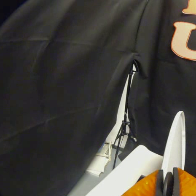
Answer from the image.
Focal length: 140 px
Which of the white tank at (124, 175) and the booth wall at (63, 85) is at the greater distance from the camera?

the booth wall

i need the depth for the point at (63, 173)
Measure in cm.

108.6 centimetres

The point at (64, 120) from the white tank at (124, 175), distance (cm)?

68.8 centimetres

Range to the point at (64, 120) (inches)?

38.7 inches

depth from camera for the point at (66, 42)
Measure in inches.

28.9 inches

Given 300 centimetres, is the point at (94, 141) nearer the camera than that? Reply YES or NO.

YES

